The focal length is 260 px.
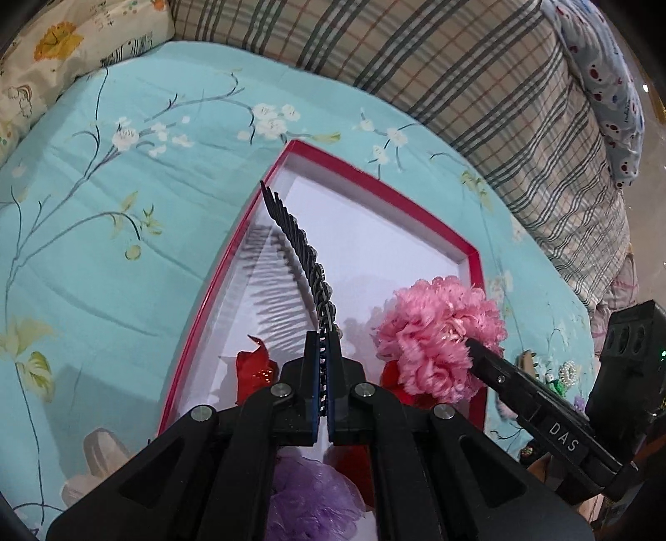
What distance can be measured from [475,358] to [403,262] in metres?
0.10

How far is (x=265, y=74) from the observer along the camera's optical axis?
0.21 meters

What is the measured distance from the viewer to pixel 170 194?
144 millimetres

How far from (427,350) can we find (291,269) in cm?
9.4

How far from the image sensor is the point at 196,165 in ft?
0.51

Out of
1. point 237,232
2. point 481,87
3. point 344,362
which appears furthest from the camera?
point 481,87

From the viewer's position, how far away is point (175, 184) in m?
0.15

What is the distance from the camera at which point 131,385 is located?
0.309 ft

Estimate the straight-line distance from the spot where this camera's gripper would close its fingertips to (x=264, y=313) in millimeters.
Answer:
36

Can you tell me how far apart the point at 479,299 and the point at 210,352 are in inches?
6.55

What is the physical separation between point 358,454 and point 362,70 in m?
0.36

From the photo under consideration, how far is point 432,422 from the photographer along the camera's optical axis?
0.06 metres

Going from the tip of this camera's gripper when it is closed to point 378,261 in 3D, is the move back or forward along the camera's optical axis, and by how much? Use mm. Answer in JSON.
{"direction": "forward", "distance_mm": 64}

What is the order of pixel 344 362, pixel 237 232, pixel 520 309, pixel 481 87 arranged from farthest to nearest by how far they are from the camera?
pixel 520 309
pixel 481 87
pixel 237 232
pixel 344 362

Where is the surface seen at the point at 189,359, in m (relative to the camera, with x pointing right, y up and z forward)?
(-0.057, -0.038, 0.097)

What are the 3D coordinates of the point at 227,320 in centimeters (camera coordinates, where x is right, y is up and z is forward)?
(-5.0, -2.5, 13.0)

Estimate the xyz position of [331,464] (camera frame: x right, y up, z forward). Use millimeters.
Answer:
(6, -110, 118)

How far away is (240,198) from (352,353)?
12.6 centimetres

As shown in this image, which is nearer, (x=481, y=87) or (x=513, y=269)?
(x=481, y=87)

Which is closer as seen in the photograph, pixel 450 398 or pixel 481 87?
pixel 450 398

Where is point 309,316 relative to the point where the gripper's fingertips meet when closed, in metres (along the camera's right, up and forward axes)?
(-0.007, 0.009, 0.022)

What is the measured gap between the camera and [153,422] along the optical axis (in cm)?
9.1

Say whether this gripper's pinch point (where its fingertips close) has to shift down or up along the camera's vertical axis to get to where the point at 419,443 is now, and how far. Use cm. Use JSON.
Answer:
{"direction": "down", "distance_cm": 1.8}

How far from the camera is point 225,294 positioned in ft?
0.44

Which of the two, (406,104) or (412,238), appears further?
(406,104)

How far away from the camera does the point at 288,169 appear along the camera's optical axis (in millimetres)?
187

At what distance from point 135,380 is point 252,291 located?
84 millimetres
